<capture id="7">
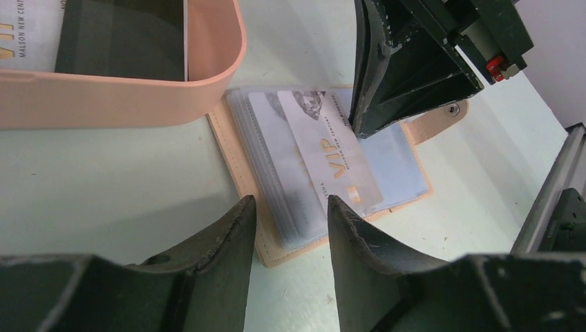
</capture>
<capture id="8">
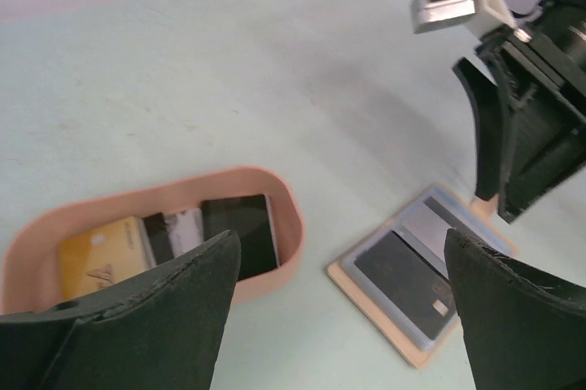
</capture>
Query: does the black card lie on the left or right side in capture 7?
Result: left
